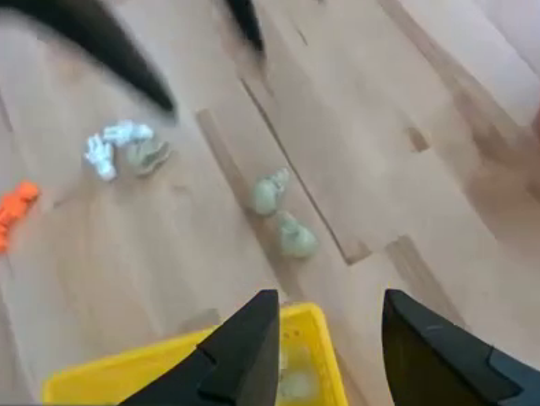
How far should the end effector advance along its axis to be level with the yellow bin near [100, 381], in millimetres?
Approximately 103 millimetres.
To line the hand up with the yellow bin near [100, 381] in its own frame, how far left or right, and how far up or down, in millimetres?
Move the gripper 118 millimetres to the left and 102 millimetres down.
